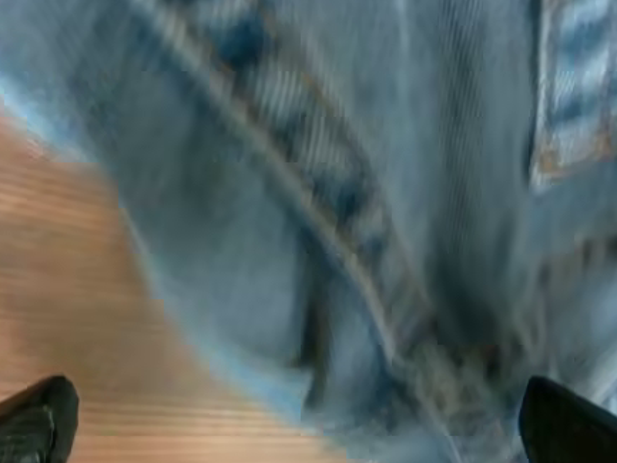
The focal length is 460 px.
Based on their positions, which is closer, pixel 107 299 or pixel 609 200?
pixel 107 299

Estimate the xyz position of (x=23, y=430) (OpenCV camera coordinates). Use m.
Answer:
(-0.049, 0.034, 0.077)

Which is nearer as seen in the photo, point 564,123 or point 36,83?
point 36,83

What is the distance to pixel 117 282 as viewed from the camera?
0.373ft

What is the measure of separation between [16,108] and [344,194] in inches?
2.89

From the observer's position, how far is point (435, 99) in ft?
0.37

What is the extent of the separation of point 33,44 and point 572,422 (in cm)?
11.2

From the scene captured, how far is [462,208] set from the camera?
140 millimetres

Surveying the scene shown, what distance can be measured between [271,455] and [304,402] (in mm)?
42

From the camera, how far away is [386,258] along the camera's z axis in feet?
0.45

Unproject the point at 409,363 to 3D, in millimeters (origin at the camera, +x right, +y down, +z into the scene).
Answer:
(37, 49, 170)

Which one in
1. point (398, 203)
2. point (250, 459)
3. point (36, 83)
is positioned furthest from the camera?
point (250, 459)

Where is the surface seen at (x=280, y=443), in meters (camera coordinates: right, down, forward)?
(-0.012, 0.089, 0.191)

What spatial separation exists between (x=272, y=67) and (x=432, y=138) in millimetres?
48

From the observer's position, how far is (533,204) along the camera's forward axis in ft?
0.51

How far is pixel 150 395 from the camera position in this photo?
144 millimetres

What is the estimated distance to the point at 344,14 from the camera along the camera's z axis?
3.65 inches

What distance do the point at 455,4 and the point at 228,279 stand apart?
0.280 ft

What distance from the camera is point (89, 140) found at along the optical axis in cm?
9.1

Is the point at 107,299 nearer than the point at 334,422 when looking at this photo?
Yes

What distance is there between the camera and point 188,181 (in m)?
0.10

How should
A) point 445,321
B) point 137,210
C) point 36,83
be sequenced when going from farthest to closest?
point 445,321, point 137,210, point 36,83

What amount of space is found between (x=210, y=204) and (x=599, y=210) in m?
0.15
